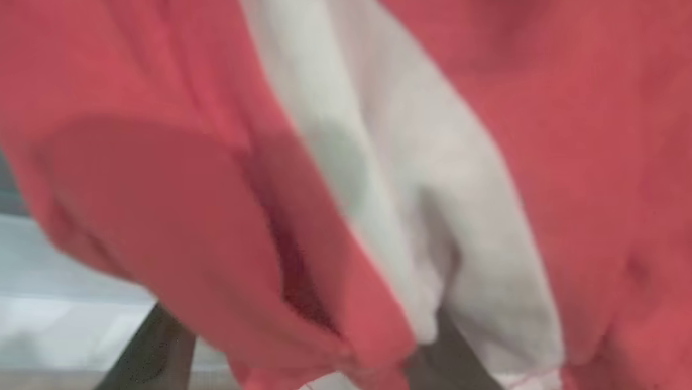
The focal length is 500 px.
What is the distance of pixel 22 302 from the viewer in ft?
0.519

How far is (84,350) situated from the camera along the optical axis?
0.168m

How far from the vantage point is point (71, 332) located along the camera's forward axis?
16.6cm

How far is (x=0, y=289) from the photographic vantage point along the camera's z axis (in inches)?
6.00
